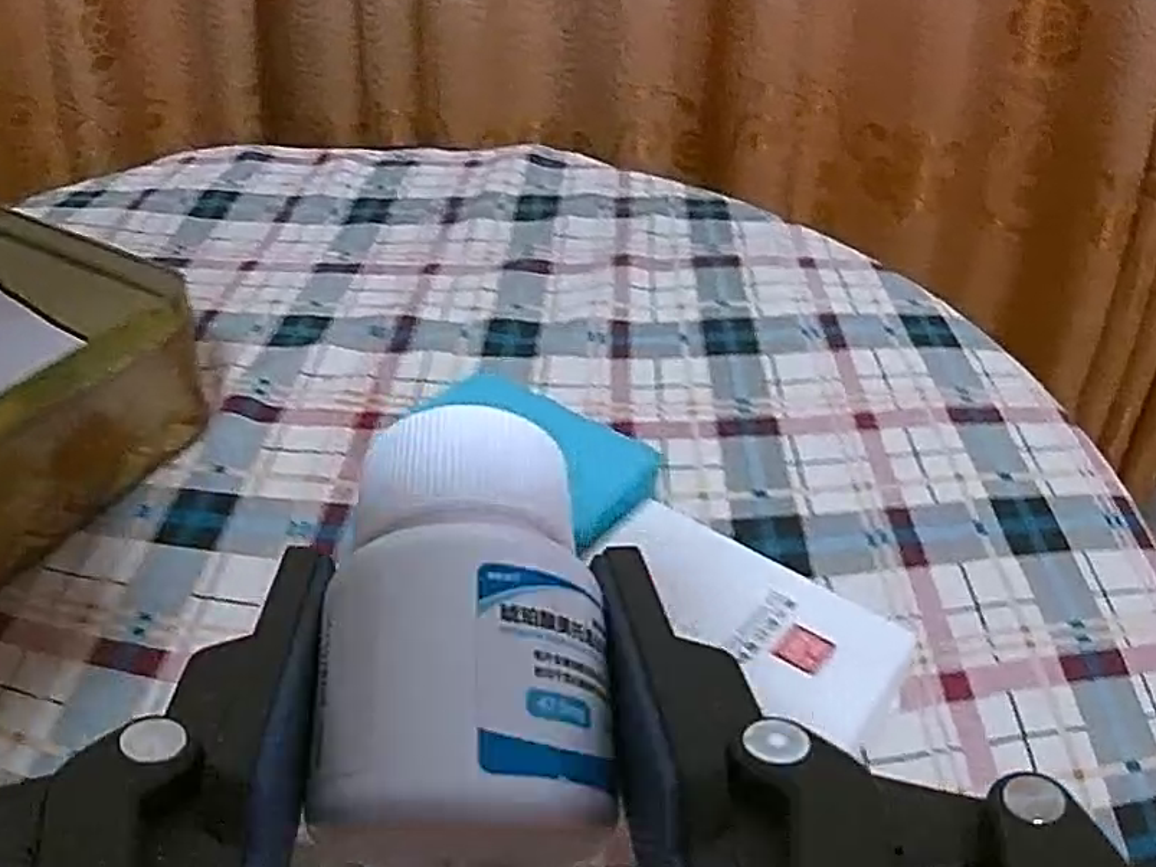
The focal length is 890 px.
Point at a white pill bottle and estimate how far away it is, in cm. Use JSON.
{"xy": [464, 693], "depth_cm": 8.5}
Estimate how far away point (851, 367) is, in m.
0.289
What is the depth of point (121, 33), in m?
0.660
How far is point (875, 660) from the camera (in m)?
0.161
